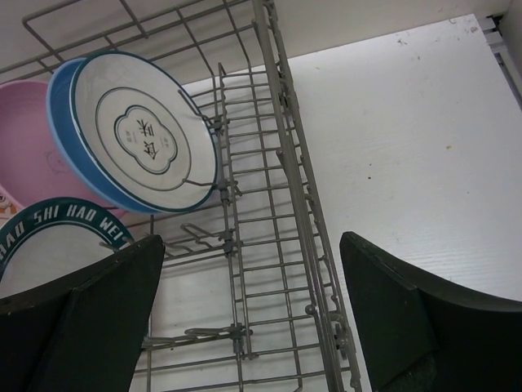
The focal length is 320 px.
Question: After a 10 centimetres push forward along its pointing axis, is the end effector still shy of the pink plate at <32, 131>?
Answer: Yep

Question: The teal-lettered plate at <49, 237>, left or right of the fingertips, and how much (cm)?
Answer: It comes to 19.6 centimetres left.

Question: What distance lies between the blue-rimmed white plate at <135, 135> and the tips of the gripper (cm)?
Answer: Roughly 26.6 centimetres.

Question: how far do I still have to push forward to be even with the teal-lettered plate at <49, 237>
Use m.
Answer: Still 0.085 metres.

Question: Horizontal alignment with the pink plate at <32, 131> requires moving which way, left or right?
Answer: Should be left.

